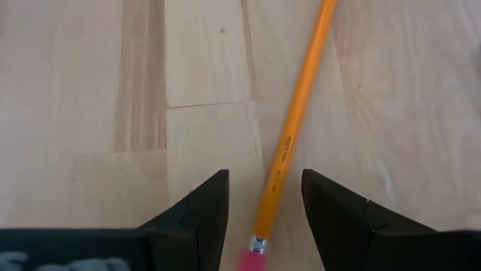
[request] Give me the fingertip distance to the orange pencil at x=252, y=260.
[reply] 38 millimeters away.
